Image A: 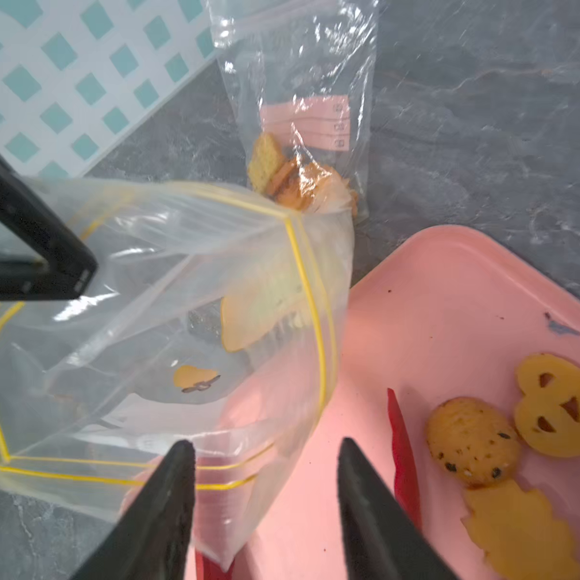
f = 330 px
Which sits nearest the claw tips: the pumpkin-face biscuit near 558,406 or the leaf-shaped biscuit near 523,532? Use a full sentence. Between the pumpkin-face biscuit near 558,406 and the leaf-shaped biscuit near 523,532, the end effector is closest to the leaf-shaped biscuit.
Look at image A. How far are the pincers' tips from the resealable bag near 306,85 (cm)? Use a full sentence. The resealable bag near 306,85 sits 23.5 cm from the gripper's fingertips.
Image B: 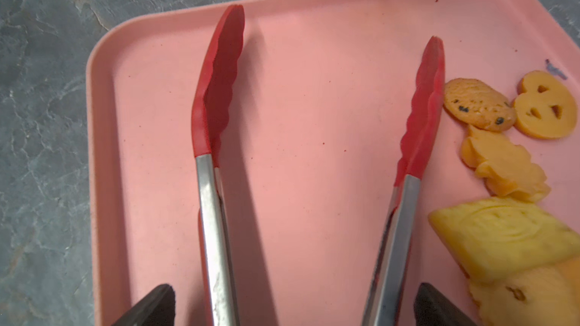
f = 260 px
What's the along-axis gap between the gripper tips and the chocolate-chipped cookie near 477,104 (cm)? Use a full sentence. Along the tool axis, the chocolate-chipped cookie near 477,104 sits beyond the tool tip by 8.2 cm.
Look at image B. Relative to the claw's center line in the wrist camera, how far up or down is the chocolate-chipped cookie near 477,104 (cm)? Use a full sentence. In the end effector frame, the vertical misalignment between the approach axis and the chocolate-chipped cookie near 477,104 is 4.9 cm up.
